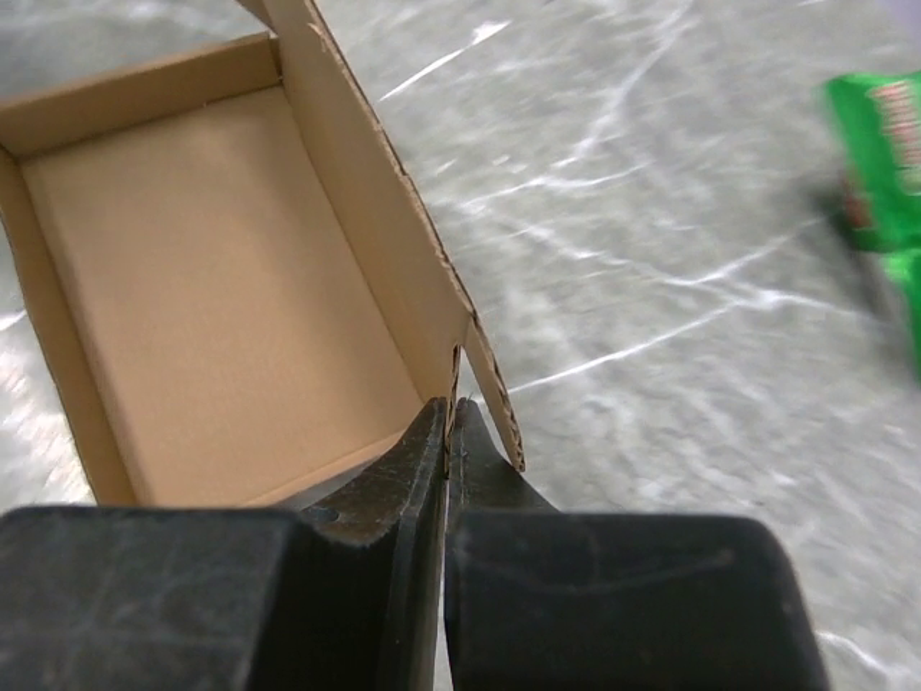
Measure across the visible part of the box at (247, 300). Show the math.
Physical span ≈ 20.3 cm
Opposite edges: (159, 62), (315, 483)
Span in pixels = √((315 − 159)² + (483 − 62)²) = 449 px
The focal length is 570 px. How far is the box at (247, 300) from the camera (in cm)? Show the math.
Distance from the camera = focal length × physical span ÷ span in pixels = 570 × 20.3 ÷ 449 = 25.8 cm
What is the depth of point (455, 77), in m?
0.33
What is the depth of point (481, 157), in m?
0.32
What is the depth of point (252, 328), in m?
0.26
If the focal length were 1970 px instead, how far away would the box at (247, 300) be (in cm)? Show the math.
Distance from the camera = focal length × physical span ÷ span in pixels = 1970 × 20.3 ÷ 449 = 89.1 cm
